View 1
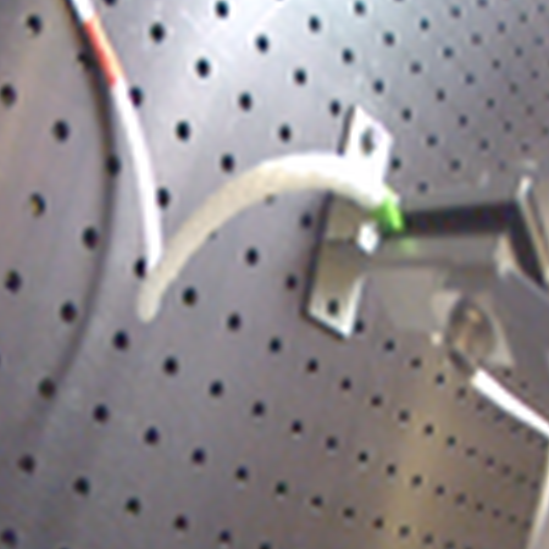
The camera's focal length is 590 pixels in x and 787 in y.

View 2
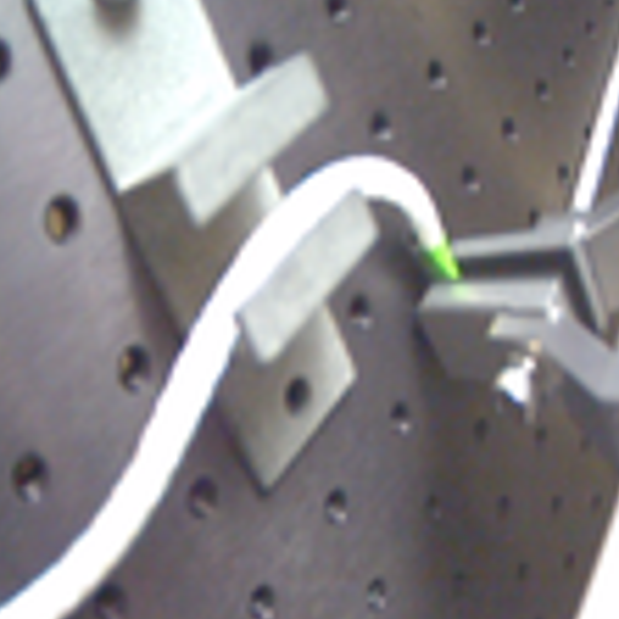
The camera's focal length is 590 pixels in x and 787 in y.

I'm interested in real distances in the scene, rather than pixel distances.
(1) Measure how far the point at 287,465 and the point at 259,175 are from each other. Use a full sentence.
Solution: The segment joining the point at 287,465 and the point at 259,175 has a length of 4.7 centimetres.
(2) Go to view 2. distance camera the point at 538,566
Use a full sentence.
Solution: The image puts the point at 538,566 at a depth of 18.9 centimetres.
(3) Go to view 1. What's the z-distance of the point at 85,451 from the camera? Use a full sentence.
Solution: The point at 85,451 sits 22.8 centimetres from the camera.
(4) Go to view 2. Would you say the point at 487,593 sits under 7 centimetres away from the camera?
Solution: no
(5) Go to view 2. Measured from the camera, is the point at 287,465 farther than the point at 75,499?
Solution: yes
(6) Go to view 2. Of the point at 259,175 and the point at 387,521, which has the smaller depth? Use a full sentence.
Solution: Of the point at 259,175 and the point at 387,521, nearest the camera position is the point at 259,175.
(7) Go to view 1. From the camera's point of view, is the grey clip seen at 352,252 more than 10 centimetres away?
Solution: yes
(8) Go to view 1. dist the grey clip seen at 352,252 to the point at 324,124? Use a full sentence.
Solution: The point at 324,124 lies at a distance from the grey clip seen at 352,252 of about 5.2 centimetres.
